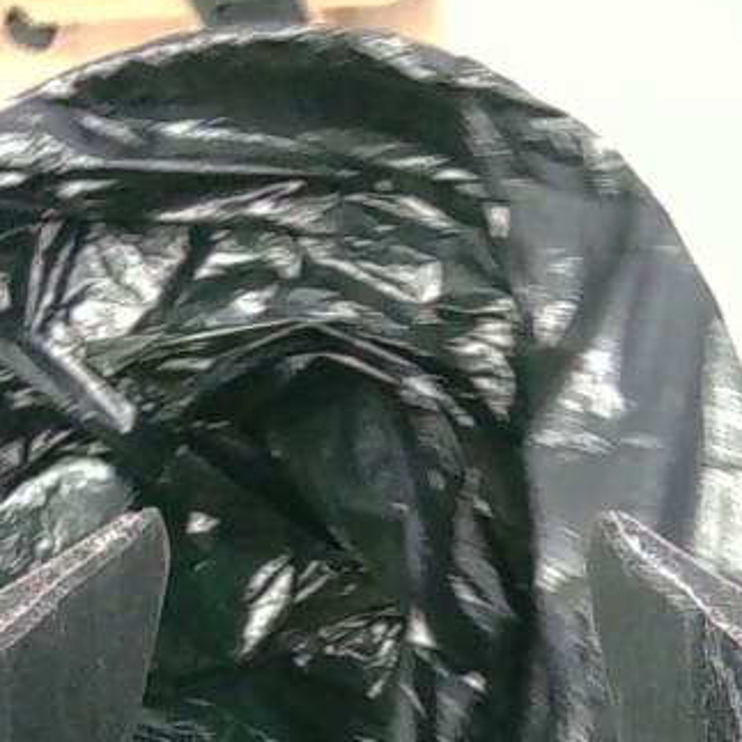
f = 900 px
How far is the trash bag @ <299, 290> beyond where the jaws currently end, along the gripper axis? 11.1 cm.
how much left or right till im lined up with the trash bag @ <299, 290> 2.4 cm left.
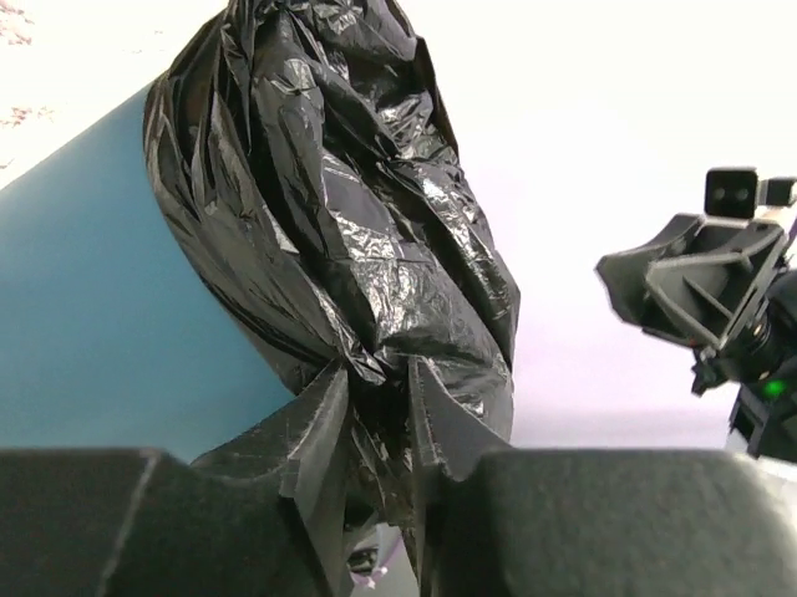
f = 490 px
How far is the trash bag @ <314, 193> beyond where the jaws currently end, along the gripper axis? 1.7 cm.
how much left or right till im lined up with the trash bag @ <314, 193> 1.5 cm left.
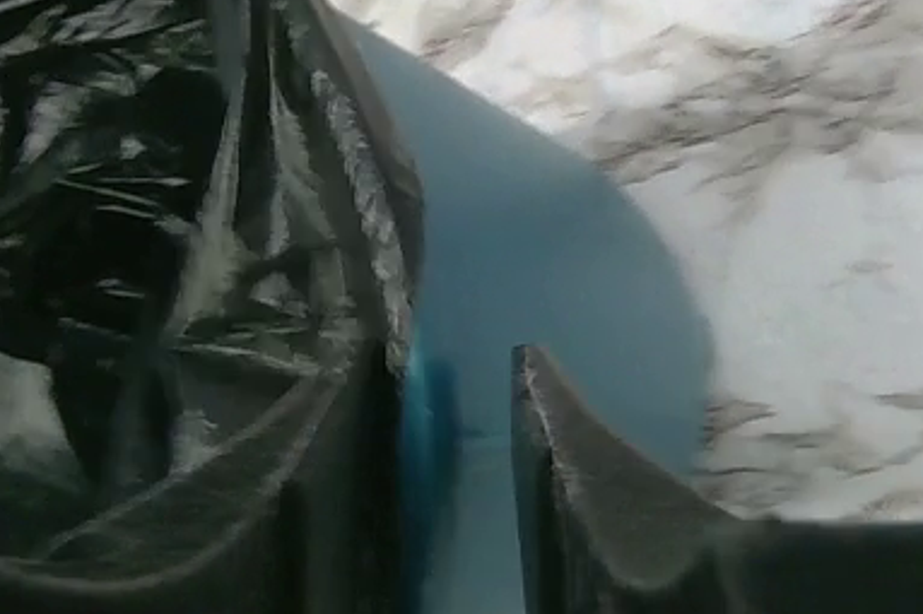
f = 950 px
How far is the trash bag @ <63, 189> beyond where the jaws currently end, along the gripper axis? 9.8 cm.
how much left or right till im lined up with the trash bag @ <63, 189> 10.9 cm left.
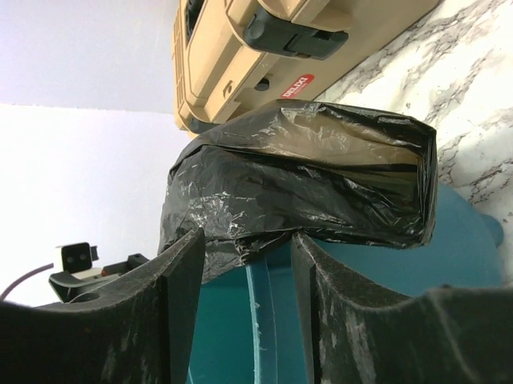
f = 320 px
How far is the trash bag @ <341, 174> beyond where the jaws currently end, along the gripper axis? 3.0 cm.
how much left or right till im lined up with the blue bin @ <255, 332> 0.4 cm right.
